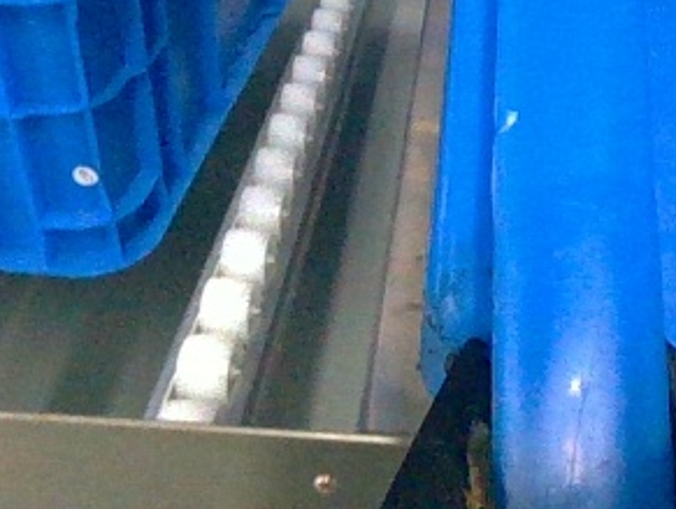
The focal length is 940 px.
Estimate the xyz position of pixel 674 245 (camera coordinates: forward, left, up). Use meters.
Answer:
(0.254, -0.094, 0.002)

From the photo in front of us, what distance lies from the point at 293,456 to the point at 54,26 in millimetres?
184

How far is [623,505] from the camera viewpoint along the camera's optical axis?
72 mm

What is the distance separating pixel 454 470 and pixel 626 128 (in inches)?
1.39

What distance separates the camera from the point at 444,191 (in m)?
0.104

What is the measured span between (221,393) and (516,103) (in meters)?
0.332

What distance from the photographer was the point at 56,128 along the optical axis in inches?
15.67

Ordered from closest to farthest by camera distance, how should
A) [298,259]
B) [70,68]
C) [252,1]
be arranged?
[70,68] < [298,259] < [252,1]

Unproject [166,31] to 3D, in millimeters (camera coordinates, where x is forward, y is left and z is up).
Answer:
(430, 77, 102)

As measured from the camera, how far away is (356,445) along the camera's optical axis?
13.69 inches

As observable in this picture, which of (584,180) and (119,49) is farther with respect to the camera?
(119,49)

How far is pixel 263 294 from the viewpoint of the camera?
0.459 meters

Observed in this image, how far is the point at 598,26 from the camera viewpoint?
91 millimetres

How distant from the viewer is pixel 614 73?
8.8cm

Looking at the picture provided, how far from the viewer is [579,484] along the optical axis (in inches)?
2.86

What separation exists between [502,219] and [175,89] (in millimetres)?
386

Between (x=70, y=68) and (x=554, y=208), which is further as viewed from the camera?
(x=70, y=68)

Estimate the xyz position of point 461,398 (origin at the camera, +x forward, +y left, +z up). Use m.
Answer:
(0.083, -0.011, -0.013)

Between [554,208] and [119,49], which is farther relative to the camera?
[119,49]

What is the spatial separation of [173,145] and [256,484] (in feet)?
0.571

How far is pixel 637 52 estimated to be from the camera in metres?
0.090

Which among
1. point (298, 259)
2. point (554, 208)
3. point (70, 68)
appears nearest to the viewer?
point (554, 208)
